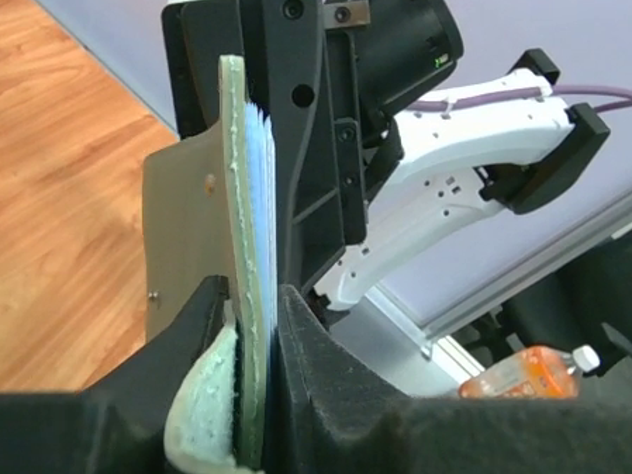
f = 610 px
1. Quick sanity check: the surface at (359, 55) more than 50 centimetres out from the camera?
nope
2. What is the direct line distance between the surface at (586, 303) and the surface at (359, 55)?
255.8 centimetres
3. Could you tell me how far apart the surface at (209, 324) and the surface at (285, 21) really are?
13.6 centimetres
4. Between the surface at (442, 298) and the surface at (421, 130), which is further from where the shot was taken?
the surface at (442, 298)
5. Between the surface at (600, 350) and the surface at (442, 298), what's the distance?
157.5 centimetres
6. Camera-to-surface at (285, 21) range?
21.0 centimetres
